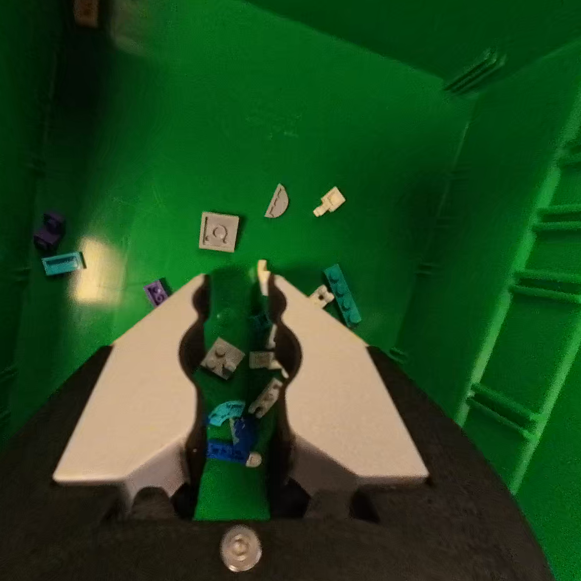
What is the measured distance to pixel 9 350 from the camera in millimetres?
135

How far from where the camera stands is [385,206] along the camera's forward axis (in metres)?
0.180

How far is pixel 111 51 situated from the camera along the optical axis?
0.139 meters

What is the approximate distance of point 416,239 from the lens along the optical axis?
18.7 cm

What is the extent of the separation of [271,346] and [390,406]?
0.098 m

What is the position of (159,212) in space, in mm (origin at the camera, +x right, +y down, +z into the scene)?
(-61, -35, 151)

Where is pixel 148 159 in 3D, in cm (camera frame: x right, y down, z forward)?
(-6.3, -5.7, 14.7)

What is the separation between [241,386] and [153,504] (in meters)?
0.121

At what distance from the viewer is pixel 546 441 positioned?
0.122 meters

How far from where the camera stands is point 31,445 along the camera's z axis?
0.059 meters

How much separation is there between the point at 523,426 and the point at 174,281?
148 millimetres

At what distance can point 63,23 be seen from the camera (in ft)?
0.432

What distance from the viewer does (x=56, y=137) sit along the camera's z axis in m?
0.136

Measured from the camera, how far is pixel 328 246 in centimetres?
17.5

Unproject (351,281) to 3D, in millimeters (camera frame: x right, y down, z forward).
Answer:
(29, -4, 181)
